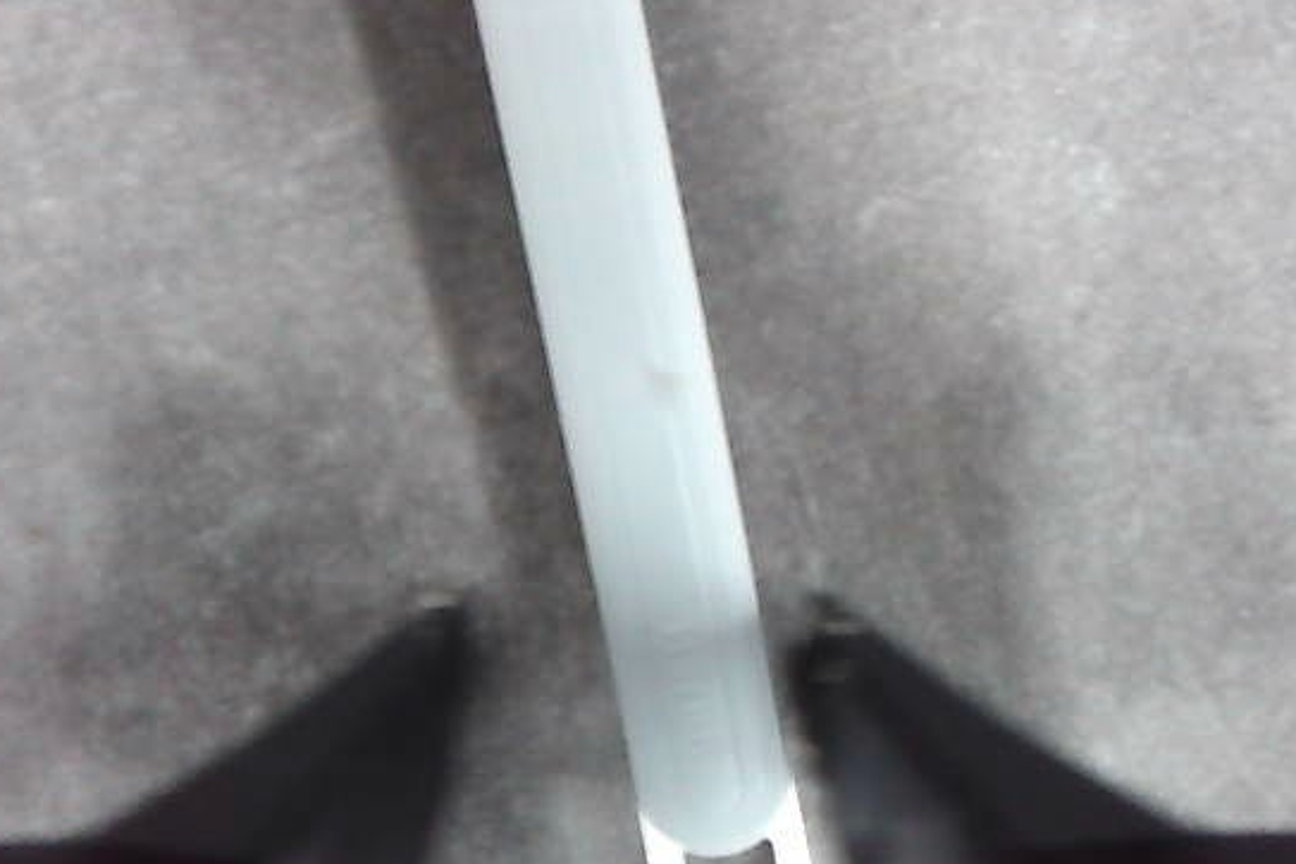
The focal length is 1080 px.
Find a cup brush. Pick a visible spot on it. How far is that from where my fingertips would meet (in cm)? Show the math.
Where the fingertips would meet: pixel (633, 631), depth ≈ 13.3 cm
Cup brush: pixel (616, 361), depth ≈ 12.2 cm
Ahead = object depth − fingertip depth = 12.2 − 13.3 = -1.1 cm
Right of the fingertips ≈ -0.2 cm
Down from the fingertips ≈ -3.3 cm
Straight-line distance = √(ahead² + right² + down²) = √((-1.1)² + (-0.2)² + (-3.3)²) = 3.5 cm
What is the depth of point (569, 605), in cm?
13.7
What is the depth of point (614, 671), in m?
0.125
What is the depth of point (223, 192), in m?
0.138
